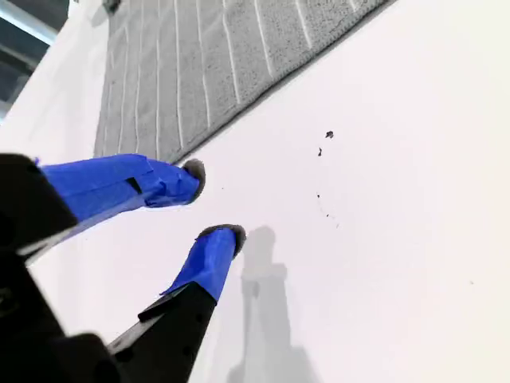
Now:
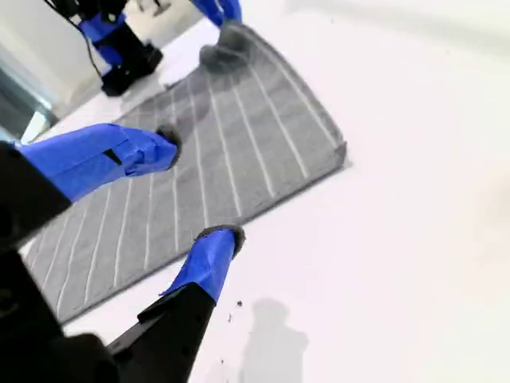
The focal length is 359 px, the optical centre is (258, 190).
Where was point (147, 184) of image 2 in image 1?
[195, 40]
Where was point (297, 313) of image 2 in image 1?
[406, 145]
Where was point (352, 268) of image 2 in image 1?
[487, 74]
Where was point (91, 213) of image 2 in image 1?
[144, 86]
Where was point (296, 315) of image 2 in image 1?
[405, 147]
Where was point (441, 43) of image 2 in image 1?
out of view
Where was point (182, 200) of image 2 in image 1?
[238, 47]
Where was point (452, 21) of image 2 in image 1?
out of view
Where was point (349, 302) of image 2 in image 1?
[485, 118]
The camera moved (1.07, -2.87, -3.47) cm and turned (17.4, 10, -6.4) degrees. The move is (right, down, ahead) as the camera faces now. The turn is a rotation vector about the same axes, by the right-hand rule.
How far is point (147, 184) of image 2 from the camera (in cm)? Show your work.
Same point in image 1: (195, 40)
Lens distortion: small
With the camera's turn undone = (195, 40) rotated by (-17.4, -10, 6.4) degrees = (146, 144)
Parallax in y = 144 - 184 = -40 px
Pixels from centre = 144 - 190 = -46 px
Depth = (focal length * move down - pixels from centre * move ahead) / parallax = (359 * (-2.87) - (-46) * (-3.47)) / (-40) = (-1030.33 - 159.62) / (-40) = -1189.95 / (-40) = 29.7 cm
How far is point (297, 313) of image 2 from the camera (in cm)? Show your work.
Same point in image 1: (406, 145)
Lens distortion: small
With the camera's turn undone = (406, 145) rotated by (-17.4, -10, 6.4) degrees = (336, 267)
Parallax in y = 267 - 313 = -46 px
Pixels from centre = 267 - 190 = 77 px
Depth = (focal length * move down - pixels from centre * move ahead) / parallax = (359 * (-2.87) - 77 * (-3.47)) / (-46) = (-1030.33 - (-267.19)) / (-46) = -763.14 / (-46) = 16.6 cm
